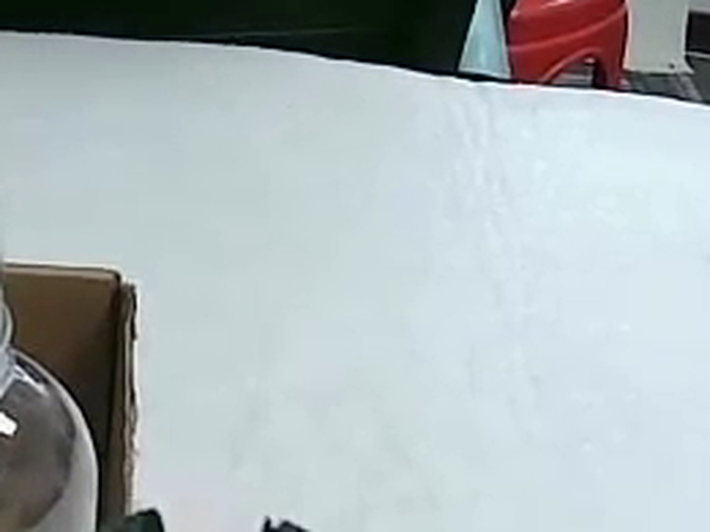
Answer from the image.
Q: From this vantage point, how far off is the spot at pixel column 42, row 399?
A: 157 mm
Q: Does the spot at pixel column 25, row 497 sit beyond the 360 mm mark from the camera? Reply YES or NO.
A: NO
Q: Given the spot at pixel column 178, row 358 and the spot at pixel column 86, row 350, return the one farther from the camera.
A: the spot at pixel column 178, row 358
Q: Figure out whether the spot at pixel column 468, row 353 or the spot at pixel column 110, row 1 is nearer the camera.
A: the spot at pixel column 468, row 353
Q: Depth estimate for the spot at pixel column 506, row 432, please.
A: 313 mm
